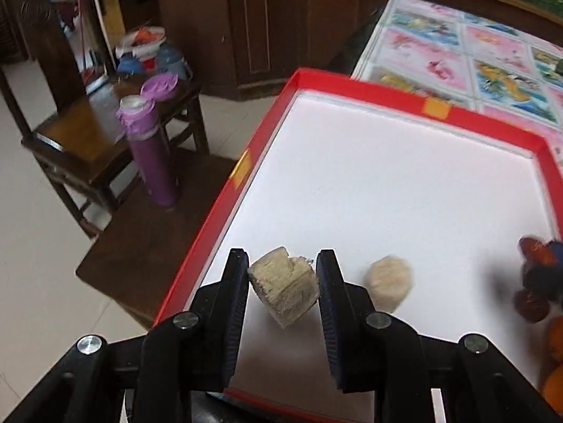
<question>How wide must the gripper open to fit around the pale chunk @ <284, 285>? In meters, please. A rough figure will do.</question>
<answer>approximately 0.02 m</answer>
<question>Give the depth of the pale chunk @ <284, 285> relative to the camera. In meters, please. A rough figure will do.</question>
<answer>approximately 0.11 m</answer>
